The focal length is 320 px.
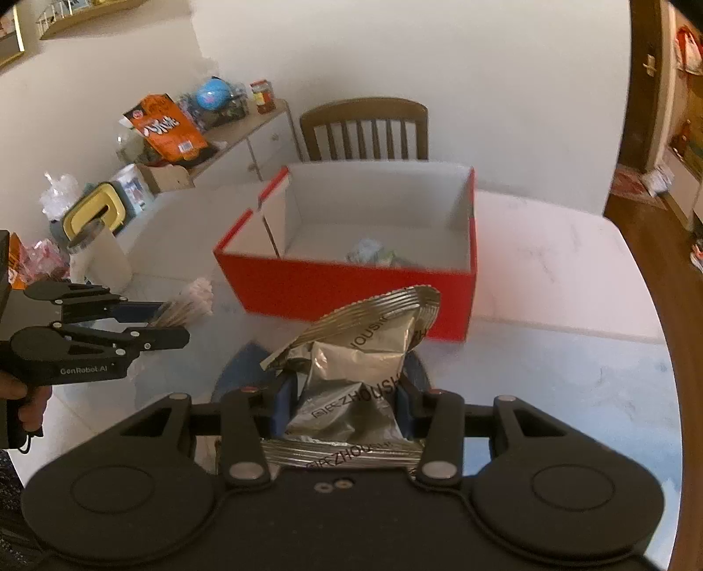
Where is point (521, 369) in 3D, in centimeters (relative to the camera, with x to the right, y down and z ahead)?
(18.8, 7.3, 30.6)

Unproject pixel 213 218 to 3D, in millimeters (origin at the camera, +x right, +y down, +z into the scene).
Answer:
(-270, -170, 630)

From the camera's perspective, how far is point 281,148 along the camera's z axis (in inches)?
45.69

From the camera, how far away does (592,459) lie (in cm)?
4.9

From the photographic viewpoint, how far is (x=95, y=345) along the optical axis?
17.5 centimetres

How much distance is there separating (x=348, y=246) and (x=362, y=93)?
33.97 inches

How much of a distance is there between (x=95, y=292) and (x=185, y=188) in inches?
26.51

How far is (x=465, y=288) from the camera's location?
27.5cm

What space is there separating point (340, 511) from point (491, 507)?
26 mm

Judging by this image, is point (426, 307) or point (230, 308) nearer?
point (426, 307)

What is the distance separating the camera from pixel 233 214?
0.622m

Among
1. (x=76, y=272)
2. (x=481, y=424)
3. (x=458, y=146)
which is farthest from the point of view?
(x=458, y=146)

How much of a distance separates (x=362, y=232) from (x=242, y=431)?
1.491 feet

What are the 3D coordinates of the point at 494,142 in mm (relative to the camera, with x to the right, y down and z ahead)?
(543, -567, 993)

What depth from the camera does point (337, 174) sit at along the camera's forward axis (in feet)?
1.513

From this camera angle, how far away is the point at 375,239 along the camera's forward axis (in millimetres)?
484

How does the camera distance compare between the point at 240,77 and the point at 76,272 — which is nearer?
the point at 76,272

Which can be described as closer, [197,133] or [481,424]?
[481,424]

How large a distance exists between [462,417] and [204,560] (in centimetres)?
6.9

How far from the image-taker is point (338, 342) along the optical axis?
0.439ft

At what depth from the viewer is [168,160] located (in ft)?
2.605

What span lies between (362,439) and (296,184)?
0.450 meters

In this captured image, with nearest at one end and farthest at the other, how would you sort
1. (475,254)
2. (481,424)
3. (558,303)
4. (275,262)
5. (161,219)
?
(481,424), (475,254), (275,262), (558,303), (161,219)
